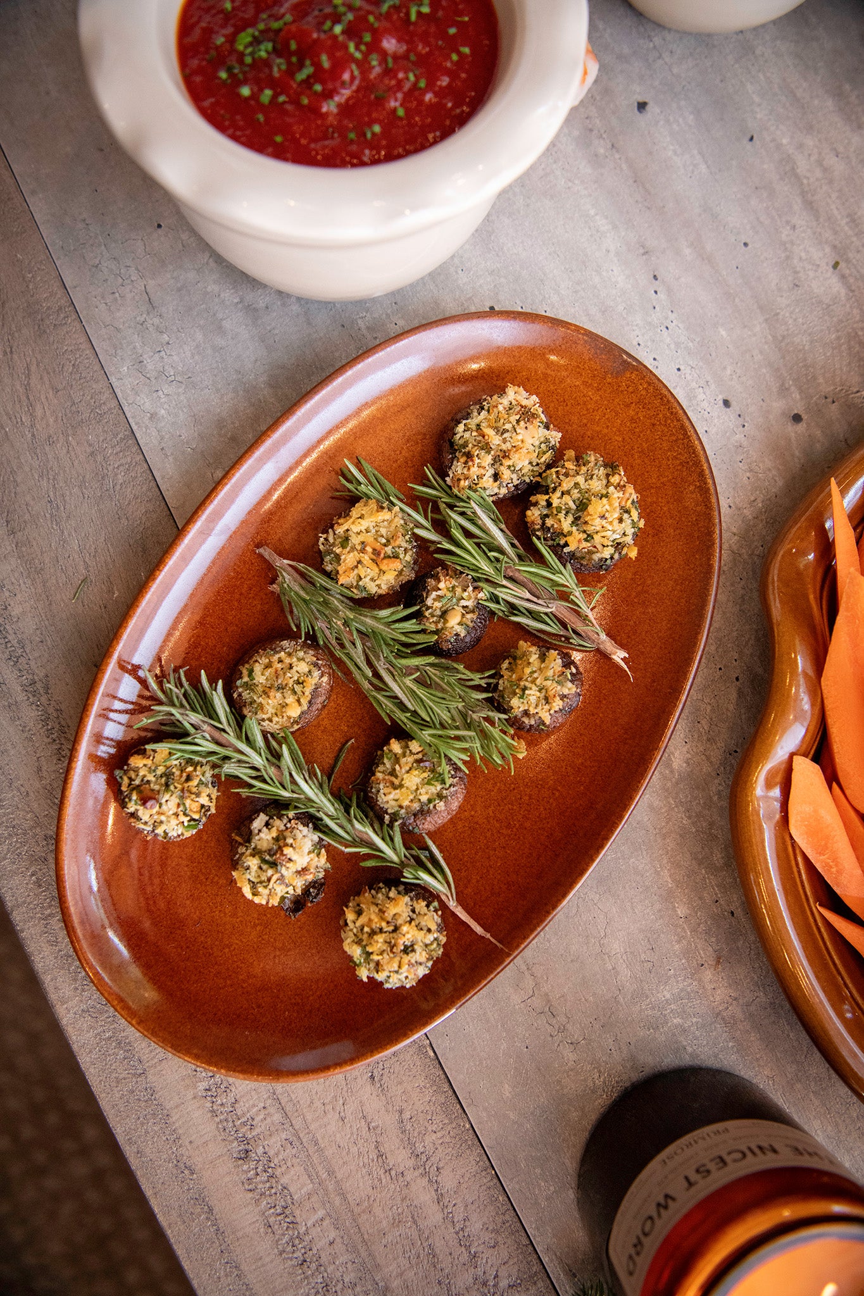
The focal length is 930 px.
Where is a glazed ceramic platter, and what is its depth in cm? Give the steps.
Location: (503, 816)
Opposite edges: (161, 1043), (617, 348)
Size in the image = √((617 − 161)² + (1043 − 348)²) = 831 px
Physical size ≈ 32.6 cm
Distance = focal length × physical size / size in the image = 930 × 32.6 / 831 = 36.5 cm
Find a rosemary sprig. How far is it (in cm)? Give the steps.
Location: (289, 781)
Opposite edges: (144, 676), (502, 945)
Size in the image = √((502 − 144)² + (945 − 676)²) = 448 px
Physical size ≈ 16.9 cm
Distance = focal length × physical size / size in the image = 930 × 16.9 / 448 = 35.1 cm
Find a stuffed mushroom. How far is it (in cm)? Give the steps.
Location: (586, 512)
Opposite edges: (560, 462), (611, 565)
Size in the image = √((611 − 560)² + (565 − 462)²) = 115 px
Physical size ≈ 4.4 cm
Distance = focal length × physical size / size in the image = 930 × 4.4 / 115 = 35.6 cm
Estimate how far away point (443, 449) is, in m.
0.367
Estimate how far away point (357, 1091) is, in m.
0.398
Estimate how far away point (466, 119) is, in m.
0.276
